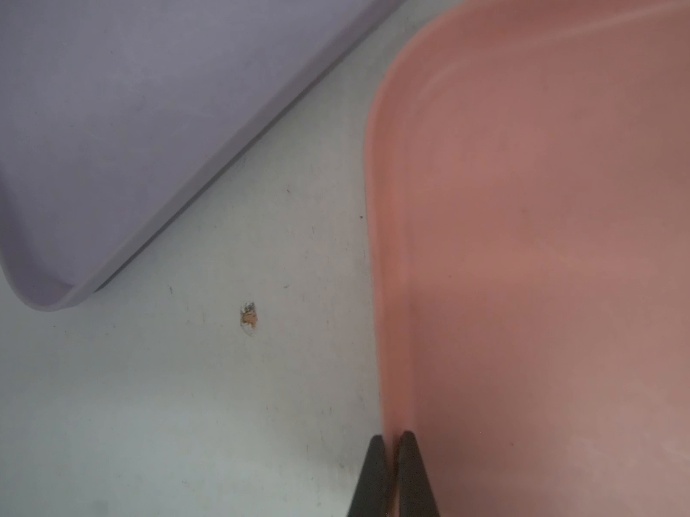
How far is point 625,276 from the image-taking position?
0.076 meters

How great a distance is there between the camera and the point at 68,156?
6.19 inches

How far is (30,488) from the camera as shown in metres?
0.187

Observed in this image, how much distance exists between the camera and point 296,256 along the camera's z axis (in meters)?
0.114

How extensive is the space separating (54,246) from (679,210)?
0.261m

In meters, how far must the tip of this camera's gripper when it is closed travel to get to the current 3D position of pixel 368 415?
0.013

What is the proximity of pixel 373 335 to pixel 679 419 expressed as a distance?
89mm

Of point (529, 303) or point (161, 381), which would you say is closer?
point (529, 303)

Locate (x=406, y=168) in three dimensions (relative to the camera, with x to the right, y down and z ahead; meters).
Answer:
(0.022, -0.028, 0.098)

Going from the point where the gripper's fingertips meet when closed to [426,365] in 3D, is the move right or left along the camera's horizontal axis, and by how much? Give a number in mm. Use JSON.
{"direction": "right", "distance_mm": 22}

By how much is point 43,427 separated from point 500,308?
0.837 ft

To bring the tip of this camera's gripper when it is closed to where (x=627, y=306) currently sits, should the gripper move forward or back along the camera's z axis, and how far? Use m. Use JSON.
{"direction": "back", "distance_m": 0.018}

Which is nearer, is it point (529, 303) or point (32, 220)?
point (529, 303)

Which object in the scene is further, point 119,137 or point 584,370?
point 119,137

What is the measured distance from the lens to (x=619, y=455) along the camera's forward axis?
0.253ft

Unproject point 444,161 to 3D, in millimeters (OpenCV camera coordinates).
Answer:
(33, -29, 93)

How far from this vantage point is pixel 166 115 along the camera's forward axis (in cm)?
13.3

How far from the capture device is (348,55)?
101mm

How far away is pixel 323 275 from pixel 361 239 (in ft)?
0.065

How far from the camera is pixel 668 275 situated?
72 mm

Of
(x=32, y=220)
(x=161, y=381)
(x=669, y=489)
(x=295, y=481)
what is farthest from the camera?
(x=32, y=220)

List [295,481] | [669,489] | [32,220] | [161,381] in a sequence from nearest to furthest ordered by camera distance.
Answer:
[669,489]
[295,481]
[161,381]
[32,220]

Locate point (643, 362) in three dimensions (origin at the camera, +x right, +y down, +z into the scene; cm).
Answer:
(8.4, 2.8, 7.5)

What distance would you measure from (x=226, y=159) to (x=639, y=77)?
0.134 metres

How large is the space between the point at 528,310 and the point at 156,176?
6.22 inches

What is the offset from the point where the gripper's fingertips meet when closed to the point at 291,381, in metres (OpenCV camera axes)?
(-0.028, -0.006, 0.024)

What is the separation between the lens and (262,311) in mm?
121
